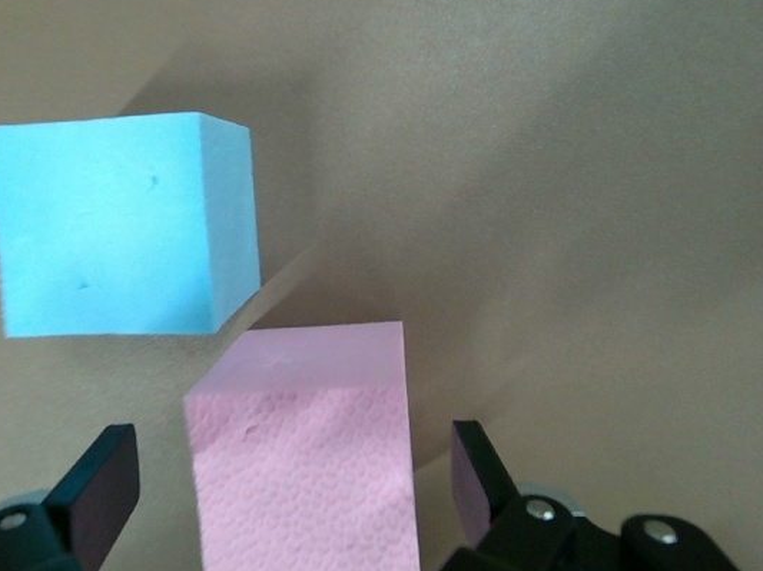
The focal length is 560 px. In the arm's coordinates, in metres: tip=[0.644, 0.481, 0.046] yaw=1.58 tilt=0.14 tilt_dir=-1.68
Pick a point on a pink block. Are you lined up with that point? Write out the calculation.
Pink block: pixel (308, 451)
Spot straight below the gripper: (294, 434)
Offset right in the image ≈ 0.007 m
Offset up in the image ≈ 0.004 m
Image right, in the arm's axes = (cos(yaw), sin(yaw)) = (cos(1.58), sin(1.58)) = (-0.009, 1.000)
Image up, in the arm's axes = (-sin(yaw), cos(yaw)) = (-1.000, -0.009)
Move = offset right · image right + offset up · image up = 0.007 · (-0.009, 1.000) + 0.004 · (-1.000, -0.009) = (-0.004, 0.007) m
New position = tip + move = (0.644, 0.481) + (-0.004, 0.007) = (0.640, 0.488) m
Distance to move = √((-0.004)² + 0.007²) = 0.008 m
Lined up (within 0.02 m)? 0.008 < 0.02, so yes
